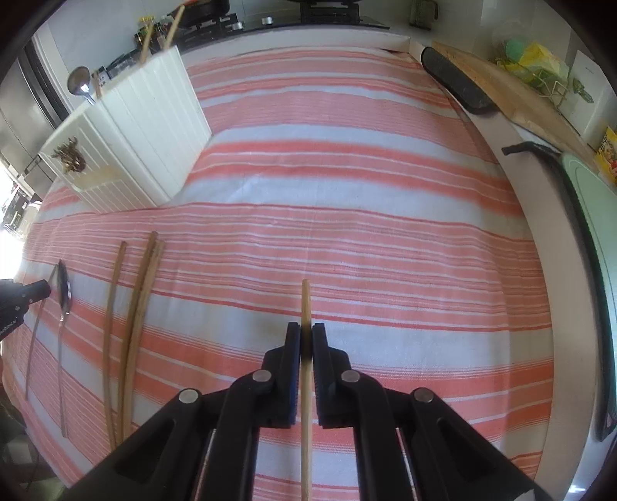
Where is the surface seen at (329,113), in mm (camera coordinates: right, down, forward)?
(27, -168, 221)

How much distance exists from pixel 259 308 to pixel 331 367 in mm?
78

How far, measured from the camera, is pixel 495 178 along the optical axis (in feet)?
0.579

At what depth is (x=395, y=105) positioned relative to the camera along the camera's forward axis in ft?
0.754

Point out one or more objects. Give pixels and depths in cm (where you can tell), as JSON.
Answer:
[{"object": "holder", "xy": [131, 143], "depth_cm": 12.7}, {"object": "dark tray", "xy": [459, 85]}]

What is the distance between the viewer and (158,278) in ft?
0.529

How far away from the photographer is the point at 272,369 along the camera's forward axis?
0.256ft

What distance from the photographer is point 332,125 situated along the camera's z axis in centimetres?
21.1

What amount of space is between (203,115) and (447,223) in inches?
10.25

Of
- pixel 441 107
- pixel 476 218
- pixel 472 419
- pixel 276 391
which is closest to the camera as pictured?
pixel 276 391

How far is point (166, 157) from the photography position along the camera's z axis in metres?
0.166

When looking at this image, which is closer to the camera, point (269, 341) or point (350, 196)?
point (269, 341)

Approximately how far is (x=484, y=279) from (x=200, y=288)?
20.6cm

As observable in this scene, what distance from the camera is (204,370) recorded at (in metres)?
0.131

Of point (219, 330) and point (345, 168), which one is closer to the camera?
point (219, 330)

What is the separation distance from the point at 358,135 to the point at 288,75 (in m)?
0.211

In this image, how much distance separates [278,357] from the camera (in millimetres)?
85

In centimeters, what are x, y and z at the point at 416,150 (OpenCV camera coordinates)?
(10.9, -11.3, 19.2)
